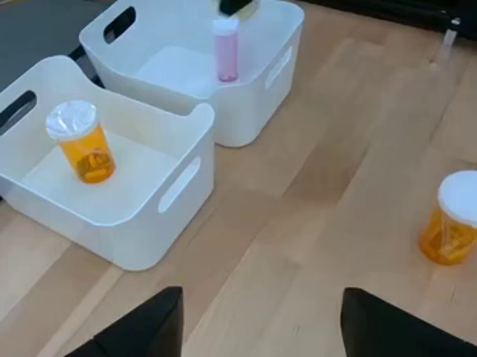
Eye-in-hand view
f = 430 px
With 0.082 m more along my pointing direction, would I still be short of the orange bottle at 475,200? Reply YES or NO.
YES
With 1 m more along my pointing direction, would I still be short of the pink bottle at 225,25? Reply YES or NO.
NO
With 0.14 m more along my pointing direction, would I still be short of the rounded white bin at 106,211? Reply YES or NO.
YES
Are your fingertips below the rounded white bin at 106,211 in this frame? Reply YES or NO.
YES
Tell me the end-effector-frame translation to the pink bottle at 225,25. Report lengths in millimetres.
8 mm left, 113 mm up and 390 mm forward
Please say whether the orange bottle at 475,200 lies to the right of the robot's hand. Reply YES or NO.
YES
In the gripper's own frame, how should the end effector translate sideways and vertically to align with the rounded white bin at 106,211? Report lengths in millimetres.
119 mm left and 55 mm down
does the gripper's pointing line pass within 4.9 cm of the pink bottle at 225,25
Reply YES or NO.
NO
